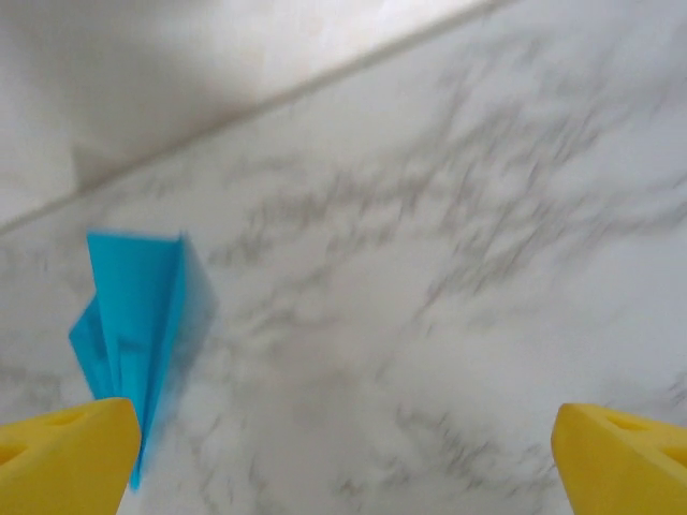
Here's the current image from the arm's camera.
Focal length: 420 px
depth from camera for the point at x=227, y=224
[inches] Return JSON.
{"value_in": 15.1}
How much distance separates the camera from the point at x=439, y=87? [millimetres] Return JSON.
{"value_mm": 366}
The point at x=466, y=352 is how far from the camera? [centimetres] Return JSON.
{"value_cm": 25.2}
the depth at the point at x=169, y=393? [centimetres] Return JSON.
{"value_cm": 31.9}
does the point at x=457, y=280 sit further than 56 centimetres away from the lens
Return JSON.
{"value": false}
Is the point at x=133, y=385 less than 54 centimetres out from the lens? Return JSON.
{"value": true}
